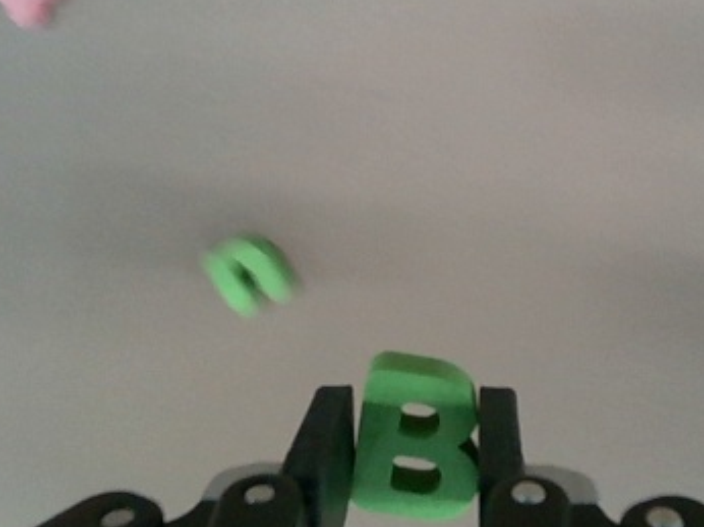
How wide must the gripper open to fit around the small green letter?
2.7cm
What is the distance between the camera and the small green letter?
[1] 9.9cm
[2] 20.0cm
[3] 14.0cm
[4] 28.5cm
[4]
